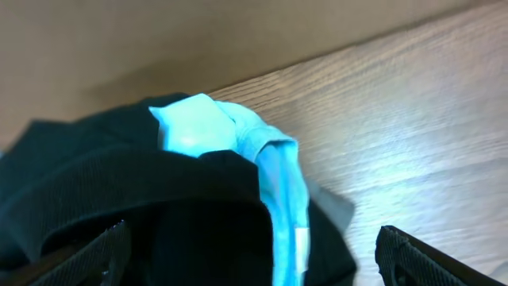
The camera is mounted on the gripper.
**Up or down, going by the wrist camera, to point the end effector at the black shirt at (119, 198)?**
up

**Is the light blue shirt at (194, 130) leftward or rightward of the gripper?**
left

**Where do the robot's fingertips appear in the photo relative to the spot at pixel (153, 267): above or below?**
above

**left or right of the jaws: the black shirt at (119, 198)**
left

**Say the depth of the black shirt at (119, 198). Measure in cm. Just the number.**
9.6

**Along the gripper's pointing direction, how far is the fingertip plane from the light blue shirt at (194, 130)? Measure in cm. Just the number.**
9.8

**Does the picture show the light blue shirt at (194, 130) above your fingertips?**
yes

